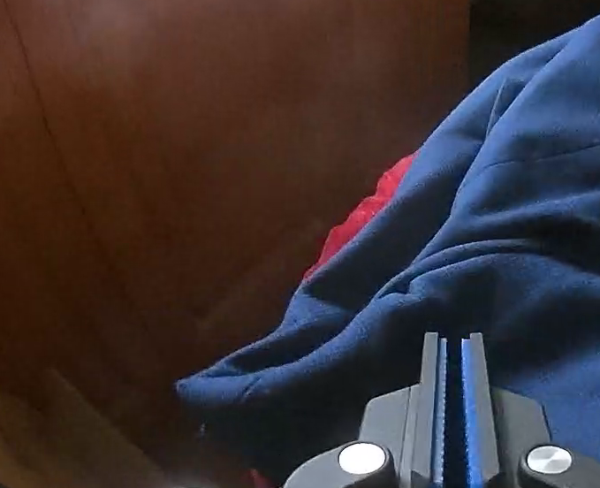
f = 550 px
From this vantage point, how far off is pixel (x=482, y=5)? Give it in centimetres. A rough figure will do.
103cm
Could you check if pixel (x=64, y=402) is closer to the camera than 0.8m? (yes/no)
Yes
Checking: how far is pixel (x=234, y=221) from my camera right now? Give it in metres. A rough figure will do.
0.70m
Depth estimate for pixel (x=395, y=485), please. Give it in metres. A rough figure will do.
0.07m
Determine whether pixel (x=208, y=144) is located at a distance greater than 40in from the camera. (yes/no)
No
